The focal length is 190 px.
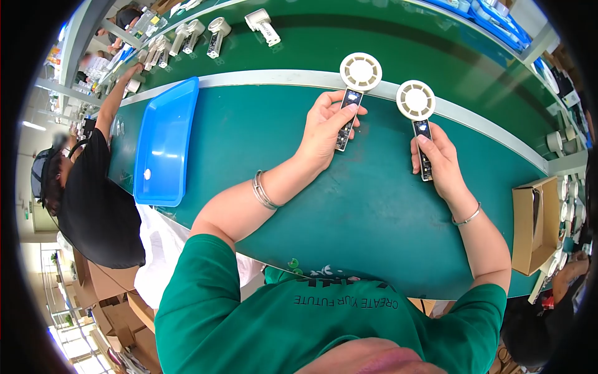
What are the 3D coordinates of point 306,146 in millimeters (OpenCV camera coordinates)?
(-5, -59, 266)

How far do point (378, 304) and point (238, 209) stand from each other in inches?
9.77

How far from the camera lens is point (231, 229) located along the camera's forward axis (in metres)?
0.286

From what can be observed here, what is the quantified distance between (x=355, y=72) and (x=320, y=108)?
0.251ft

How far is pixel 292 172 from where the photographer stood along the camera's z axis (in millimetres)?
277

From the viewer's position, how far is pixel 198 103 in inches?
15.50

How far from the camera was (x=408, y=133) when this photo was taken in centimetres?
30.2

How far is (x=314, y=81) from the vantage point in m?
0.334

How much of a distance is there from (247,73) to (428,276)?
569 millimetres

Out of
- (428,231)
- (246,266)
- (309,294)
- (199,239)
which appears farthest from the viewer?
(246,266)

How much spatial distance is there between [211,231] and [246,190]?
89mm

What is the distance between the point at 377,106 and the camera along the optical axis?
12.19 inches

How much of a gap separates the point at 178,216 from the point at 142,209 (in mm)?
247

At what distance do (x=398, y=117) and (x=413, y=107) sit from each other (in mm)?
87

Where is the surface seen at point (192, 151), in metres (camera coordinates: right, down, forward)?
(-0.279, -0.090, 0.386)

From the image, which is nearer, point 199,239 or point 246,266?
point 199,239

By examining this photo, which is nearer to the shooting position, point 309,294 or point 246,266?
point 309,294

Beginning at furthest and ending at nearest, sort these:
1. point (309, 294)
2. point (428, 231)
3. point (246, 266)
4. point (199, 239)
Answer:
point (246, 266), point (428, 231), point (199, 239), point (309, 294)

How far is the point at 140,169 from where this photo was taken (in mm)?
417

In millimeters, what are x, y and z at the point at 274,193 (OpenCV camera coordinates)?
(-53, 7, 286)

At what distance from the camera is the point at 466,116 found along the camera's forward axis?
26.8cm

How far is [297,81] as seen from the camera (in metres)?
0.345
